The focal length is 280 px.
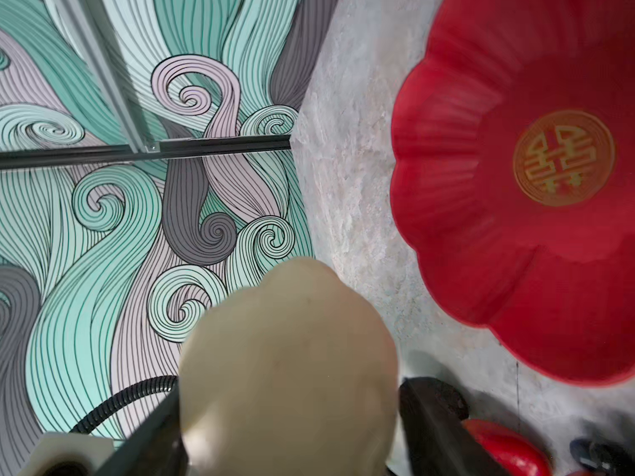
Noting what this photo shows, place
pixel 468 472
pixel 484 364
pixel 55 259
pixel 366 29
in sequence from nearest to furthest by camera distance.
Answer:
pixel 468 472 → pixel 484 364 → pixel 366 29 → pixel 55 259

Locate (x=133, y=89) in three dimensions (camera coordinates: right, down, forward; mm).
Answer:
(-369, -279, 537)

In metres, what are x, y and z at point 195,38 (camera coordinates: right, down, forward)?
(-0.217, -0.330, 0.480)

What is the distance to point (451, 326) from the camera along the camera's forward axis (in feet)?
1.089

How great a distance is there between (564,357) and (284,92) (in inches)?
25.69

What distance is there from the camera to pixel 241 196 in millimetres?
764

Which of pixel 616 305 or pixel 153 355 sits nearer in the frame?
pixel 616 305

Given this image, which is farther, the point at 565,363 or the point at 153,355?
the point at 153,355

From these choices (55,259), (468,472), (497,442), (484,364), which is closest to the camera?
(468,472)

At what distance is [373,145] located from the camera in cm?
41.9

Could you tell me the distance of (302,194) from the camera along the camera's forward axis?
74.2 centimetres

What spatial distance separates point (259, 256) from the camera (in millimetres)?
741

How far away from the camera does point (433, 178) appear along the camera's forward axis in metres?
0.290

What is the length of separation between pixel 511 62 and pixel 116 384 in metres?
0.792

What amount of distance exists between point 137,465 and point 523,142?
285 millimetres

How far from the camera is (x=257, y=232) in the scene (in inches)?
29.66

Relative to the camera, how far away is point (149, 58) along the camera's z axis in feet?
1.603

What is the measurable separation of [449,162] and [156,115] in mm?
631

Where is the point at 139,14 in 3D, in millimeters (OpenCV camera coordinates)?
(-280, -329, 419)

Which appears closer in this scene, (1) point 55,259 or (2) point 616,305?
(2) point 616,305

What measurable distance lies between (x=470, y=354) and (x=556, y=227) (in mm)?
155

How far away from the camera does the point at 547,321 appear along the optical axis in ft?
0.691

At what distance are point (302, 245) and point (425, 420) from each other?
708mm
